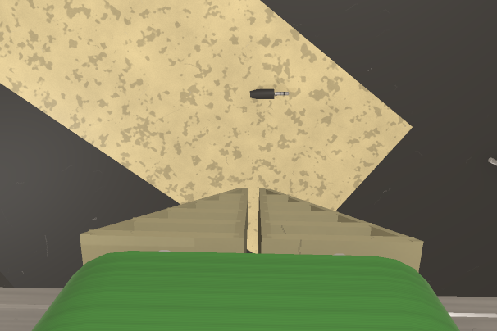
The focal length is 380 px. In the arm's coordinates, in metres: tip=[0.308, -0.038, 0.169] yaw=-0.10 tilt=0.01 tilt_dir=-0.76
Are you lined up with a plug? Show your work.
Plug: pixel (266, 93)
Spot straight below the gripper: (253, 88)
Error right in the picture: about 0.011 m
Error up in the picture: about -0.003 m
Picture right, in the arm's axes = (cos(yaw), sin(yaw)) = (cos(-0.10), sin(-0.10)) = (0.995, -0.100)
Picture up, in the arm's axes = (-sin(yaw), cos(yaw)) = (0.100, 0.995)
Move = error right * picture right + error up * picture up = 0.011 * (0.995, -0.100) + (-0.003) * (0.100, 0.995) = (0.011, -0.004) m
Target = tip + move = (0.308, -0.038) + (0.011, -0.004) = (0.319, -0.042) m
Length of the move = sqrt(0.011^2 + (-0.004)^2) = 0.012 m
Lined up (within 0.02 m)? 0.012 < 0.02, so yes
